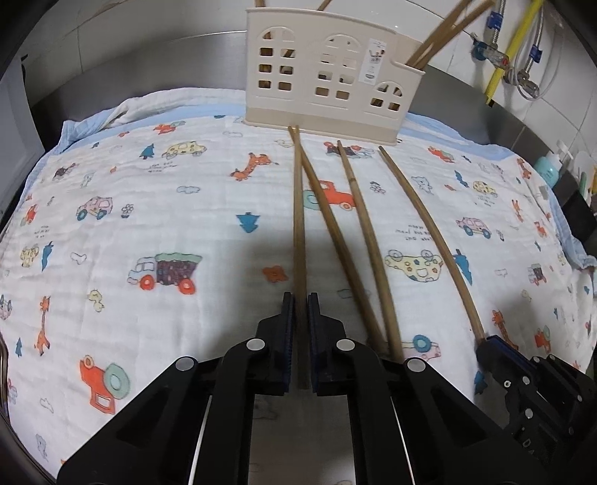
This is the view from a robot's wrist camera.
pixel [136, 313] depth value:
108 mm
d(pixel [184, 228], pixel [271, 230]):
63 mm
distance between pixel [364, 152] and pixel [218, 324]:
216 mm
